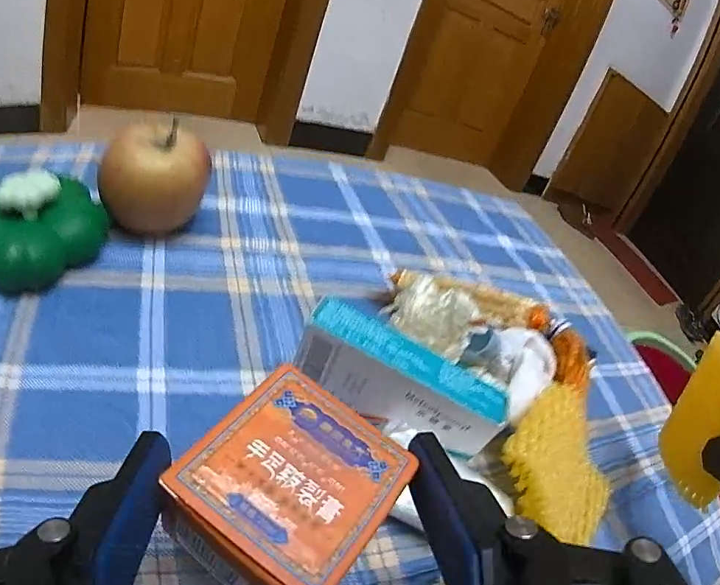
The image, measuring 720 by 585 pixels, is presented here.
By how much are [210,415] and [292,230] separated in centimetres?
15.8

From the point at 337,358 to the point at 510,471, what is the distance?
86 mm

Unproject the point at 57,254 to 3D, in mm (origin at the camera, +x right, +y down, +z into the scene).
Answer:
(-153, -22, 193)

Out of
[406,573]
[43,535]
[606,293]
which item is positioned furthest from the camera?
[606,293]

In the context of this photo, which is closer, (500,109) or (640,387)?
(640,387)

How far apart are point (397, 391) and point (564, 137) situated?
2.493 metres

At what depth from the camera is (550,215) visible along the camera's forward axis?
2304 mm

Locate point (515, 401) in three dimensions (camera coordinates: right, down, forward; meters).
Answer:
(0.076, 0.051, 0.204)

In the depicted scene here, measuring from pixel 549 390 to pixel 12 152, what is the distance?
41.2cm

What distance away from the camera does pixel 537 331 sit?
23.8cm

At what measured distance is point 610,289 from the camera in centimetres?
190.6

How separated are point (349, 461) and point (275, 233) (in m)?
0.219

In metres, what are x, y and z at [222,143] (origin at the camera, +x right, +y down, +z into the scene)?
(-0.510, -0.578, 1.613)

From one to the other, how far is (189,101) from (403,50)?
897mm

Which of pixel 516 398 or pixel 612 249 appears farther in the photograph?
pixel 612 249

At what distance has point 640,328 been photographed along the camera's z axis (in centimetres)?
174.8

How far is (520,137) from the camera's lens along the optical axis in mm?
2254

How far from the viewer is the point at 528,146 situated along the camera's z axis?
2.217 meters

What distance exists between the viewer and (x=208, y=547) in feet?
0.275

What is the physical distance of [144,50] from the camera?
4.884 feet

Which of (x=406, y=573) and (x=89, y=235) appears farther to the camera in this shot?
(x=89, y=235)

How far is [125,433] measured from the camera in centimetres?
15.7

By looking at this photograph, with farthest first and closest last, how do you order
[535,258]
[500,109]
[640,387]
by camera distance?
1. [500,109]
2. [535,258]
3. [640,387]
